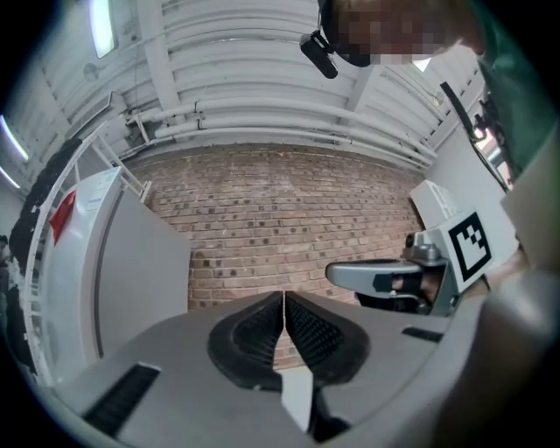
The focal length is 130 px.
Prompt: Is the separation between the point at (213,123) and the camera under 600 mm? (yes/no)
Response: No

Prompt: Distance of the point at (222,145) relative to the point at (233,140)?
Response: ~128 mm

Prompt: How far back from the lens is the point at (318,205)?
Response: ~979 mm

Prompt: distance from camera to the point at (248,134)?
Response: ~1181 mm

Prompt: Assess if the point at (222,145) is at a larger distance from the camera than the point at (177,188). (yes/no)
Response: Yes

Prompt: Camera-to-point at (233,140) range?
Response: ~1211 mm

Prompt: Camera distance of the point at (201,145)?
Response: ~1154 mm

